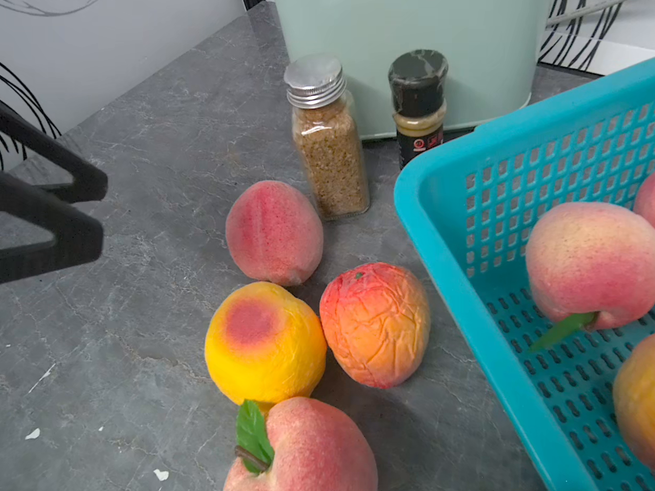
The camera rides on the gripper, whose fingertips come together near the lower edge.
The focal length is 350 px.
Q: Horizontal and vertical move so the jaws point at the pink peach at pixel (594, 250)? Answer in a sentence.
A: In the wrist camera view, aligning the jaws with the pink peach at pixel (594, 250) takes a move of 12.5 centimetres right and 2.1 centimetres up.
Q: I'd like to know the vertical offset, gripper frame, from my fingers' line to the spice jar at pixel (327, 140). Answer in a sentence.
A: To line the gripper up with the spice jar at pixel (327, 140) in its own frame, it must move 6.3 centimetres up.
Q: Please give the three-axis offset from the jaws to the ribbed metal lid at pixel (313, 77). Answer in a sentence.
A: Using the gripper's own axes, the move from the fingertips to the ribbed metal lid at pixel (313, 77) is 3.3 centimetres left, 10.1 centimetres up and 21.4 centimetres forward.
